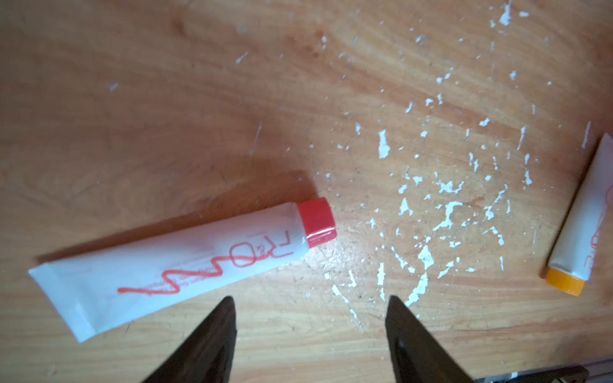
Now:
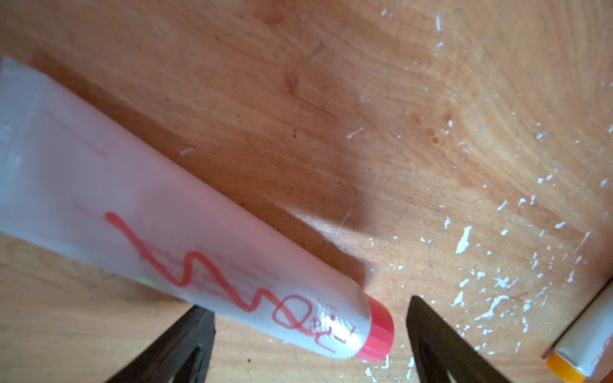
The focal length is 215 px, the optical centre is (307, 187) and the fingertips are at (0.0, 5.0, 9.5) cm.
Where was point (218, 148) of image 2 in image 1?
[137, 81]
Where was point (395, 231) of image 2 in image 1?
[309, 140]
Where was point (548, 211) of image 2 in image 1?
[463, 109]
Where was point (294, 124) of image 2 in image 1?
[190, 57]
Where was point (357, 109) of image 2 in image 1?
[237, 38]
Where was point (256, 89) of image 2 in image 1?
[154, 34]
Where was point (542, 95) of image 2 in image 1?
[402, 4]
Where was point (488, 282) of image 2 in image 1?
[430, 188]
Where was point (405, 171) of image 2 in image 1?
[298, 84]
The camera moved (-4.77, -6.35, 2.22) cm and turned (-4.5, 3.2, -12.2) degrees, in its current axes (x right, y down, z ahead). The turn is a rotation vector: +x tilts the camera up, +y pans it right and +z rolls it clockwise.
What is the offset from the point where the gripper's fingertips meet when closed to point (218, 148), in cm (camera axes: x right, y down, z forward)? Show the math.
Match in image 1: (137, 81)
Lens distortion: small
Without the rotation = (137, 81) rotated by (4.5, -3.2, 12.2) degrees = (138, 15)
Parallax in y = 15 - 148 = -133 px
Pixels from centre = 15 - 187 = -172 px
Depth = (focal length * move down - pixels from centre * move ahead) / parallax = (215 * (-6.35) - (-172) * 2.22) / (-133) = (-1365.25 - (-381.84)) / (-133) = -983.41 / (-133) = 7.4 cm
Right of the camera = (x - centre x) * depth / focal length = (218 - 307) * 7.4 / 215 = -3.1 cm
Down from the camera = (y - centre y) * depth / focal length = (148 - 187) * 7.4 / 215 = -1.3 cm
Offset = (right, down, depth) - fingertips = (-3.1, -1.3, 7.4) - (0.0, 5.0, 9.5) = (-3.1, -6.3, -2.1) cm
Would the fingertips close on that exact spot? no
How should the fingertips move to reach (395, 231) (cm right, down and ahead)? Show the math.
Match in image 1: (309, 140)
Lens distortion: small
Without the rotation = (309, 140) rotated by (4.5, -3.2, 12.2) degrees = (309, 122)
Parallax in y = 122 - 231 = -109 px
Pixels from centre = 122 - 187 = -65 px
Depth = (focal length * move down - pixels from centre * move ahead) / parallax = (215 * (-6.35) - (-65) * 2.22) / (-109) = (-1365.25 - (-144.3)) / (-109) = -1220.95 / (-109) = 11.2 cm
Right of the camera = (x - centre x) * depth / focal length = (395 - 307) * 11.2 / 215 = 4.6 cm
Down from the camera = (y - centre y) * depth / focal length = (231 - 187) * 11.2 / 215 = 2.3 cm
Offset = (right, down, depth) - fingertips = (4.6, 2.3, 11.2) - (0.0, 5.0, 9.5) = (4.6, -2.7, 1.7) cm
Would the fingertips close on that exact spot? no
